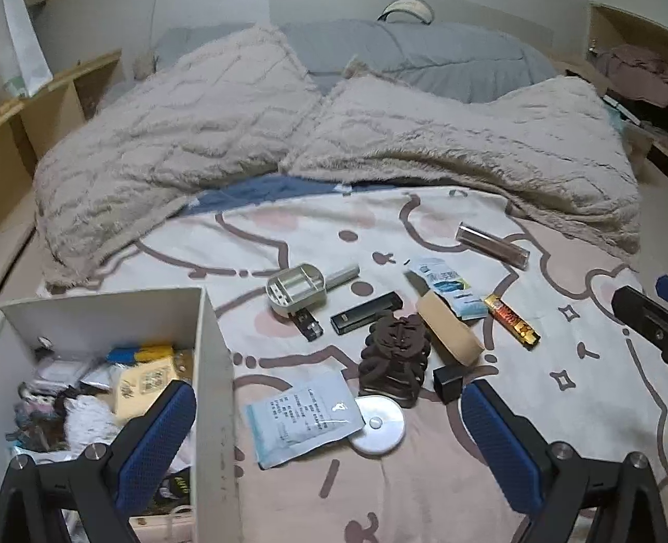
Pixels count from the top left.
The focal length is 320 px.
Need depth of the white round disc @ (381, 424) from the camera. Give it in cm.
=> The white round disc @ (381, 424) sits about 24.1 centimeters away.
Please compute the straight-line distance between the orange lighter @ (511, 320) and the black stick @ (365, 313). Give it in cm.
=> Best guess: 16.3 centimeters.
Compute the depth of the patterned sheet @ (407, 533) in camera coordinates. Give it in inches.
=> Its depth is about 7.1 inches.
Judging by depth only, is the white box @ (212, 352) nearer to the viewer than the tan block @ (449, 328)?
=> yes
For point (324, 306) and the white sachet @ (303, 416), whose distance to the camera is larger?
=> Point (324, 306), it's more distant.
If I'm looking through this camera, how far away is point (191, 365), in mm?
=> 214 millimeters from the camera.
